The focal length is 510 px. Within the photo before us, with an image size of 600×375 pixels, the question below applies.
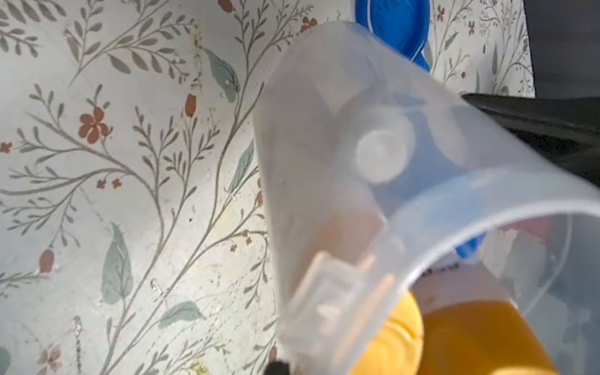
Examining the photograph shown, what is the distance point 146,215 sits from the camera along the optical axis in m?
0.23

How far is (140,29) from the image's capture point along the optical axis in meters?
0.21

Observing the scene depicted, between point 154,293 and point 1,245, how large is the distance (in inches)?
2.85

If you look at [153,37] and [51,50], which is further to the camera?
[153,37]

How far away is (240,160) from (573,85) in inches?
21.03

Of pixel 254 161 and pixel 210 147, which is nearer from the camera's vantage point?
pixel 210 147

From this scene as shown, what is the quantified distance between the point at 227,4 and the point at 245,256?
0.12 meters

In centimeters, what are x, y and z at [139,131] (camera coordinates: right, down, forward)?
(-6.9, -2.4, 21.8)

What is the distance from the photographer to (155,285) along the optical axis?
24.0 centimetres

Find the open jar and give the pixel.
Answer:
(307, 131)

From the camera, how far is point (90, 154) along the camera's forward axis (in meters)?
0.20

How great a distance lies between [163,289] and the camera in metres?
0.24

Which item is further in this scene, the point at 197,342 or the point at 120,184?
the point at 197,342

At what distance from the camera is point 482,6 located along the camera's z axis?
18.11 inches

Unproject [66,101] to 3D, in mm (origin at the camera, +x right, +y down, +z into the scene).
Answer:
(-90, -32, 192)

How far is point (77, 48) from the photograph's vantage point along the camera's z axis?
191 mm

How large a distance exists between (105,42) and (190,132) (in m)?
0.06

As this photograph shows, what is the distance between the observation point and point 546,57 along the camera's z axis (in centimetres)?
62.9
